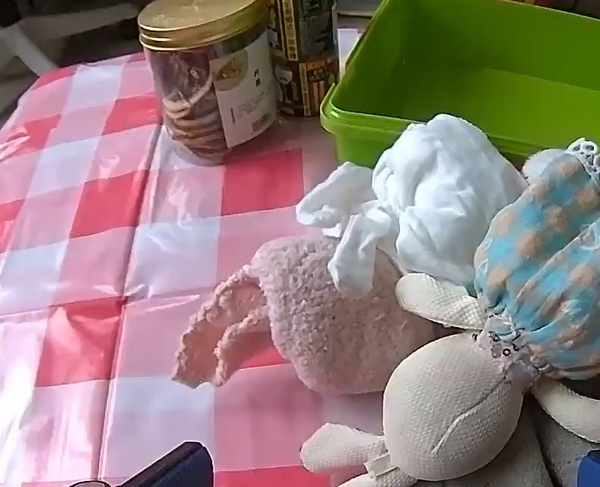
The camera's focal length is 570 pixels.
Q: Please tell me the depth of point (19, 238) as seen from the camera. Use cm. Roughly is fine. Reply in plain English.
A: Somewhere near 38 centimetres.
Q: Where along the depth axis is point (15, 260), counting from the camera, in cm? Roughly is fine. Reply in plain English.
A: Estimated at 36 centimetres.
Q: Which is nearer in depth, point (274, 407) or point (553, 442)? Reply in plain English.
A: Point (553, 442) is nearer the lens.
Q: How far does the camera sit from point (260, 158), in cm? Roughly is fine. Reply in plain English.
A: Roughly 39 centimetres.
